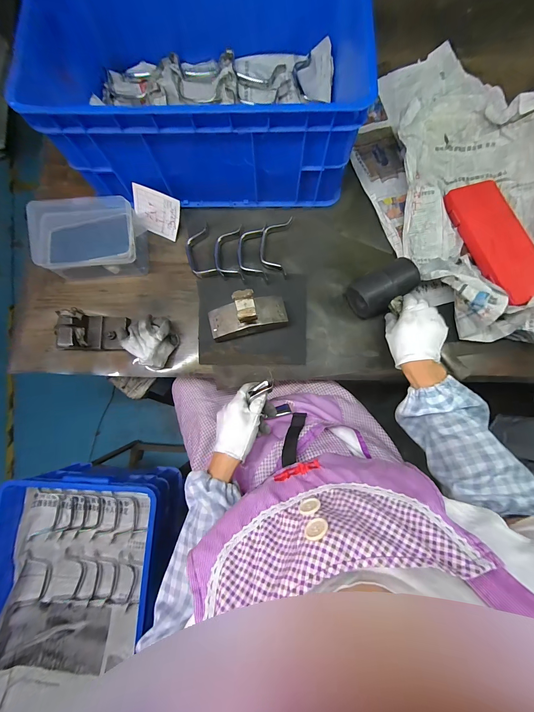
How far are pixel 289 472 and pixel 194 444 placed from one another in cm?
32.6

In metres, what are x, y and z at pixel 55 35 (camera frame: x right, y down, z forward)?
(-0.375, -0.569, 0.500)

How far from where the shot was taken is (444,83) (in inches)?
24.52

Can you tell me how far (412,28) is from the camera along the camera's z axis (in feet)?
2.239

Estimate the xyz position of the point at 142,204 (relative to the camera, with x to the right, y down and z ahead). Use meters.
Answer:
(-0.248, -0.302, 0.563)

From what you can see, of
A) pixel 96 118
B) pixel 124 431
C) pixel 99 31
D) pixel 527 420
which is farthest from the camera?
pixel 124 431

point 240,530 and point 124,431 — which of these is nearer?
point 240,530

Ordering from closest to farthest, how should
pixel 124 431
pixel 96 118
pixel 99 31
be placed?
1. pixel 96 118
2. pixel 99 31
3. pixel 124 431

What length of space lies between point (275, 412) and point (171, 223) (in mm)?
432

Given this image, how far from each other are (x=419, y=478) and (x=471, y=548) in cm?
7.9

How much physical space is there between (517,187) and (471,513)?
0.635 metres

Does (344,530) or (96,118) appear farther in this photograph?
(96,118)

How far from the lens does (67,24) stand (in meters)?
0.515

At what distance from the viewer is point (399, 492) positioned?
10.10 inches

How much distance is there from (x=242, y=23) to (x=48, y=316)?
779 millimetres

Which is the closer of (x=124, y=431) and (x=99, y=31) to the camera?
(x=99, y=31)

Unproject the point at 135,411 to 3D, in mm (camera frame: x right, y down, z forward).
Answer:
(-649, 272, 1391)

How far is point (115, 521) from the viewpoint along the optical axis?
2.224ft

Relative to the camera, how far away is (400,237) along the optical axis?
563mm

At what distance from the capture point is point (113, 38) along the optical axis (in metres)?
0.580

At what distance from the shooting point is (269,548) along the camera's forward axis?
0.234 m

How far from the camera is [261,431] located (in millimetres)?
450

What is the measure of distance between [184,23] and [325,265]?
619 millimetres
